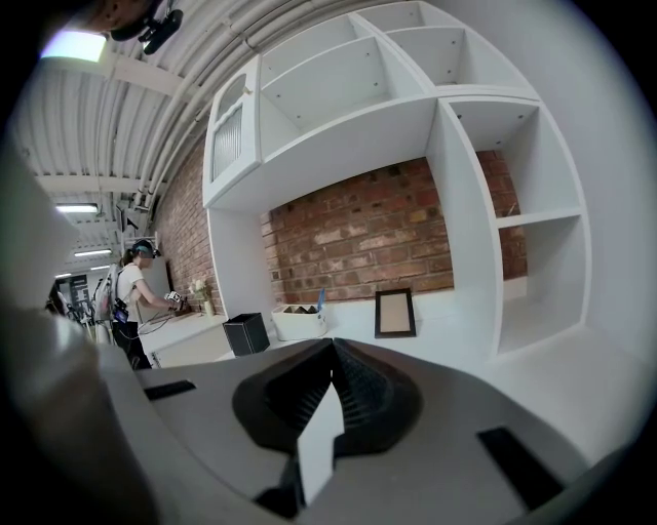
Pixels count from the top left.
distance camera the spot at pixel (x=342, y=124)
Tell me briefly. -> 246 millimeters or so.
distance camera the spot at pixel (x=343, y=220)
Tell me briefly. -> 573 millimeters or so.
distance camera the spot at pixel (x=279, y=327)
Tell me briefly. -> 485 millimeters or so.
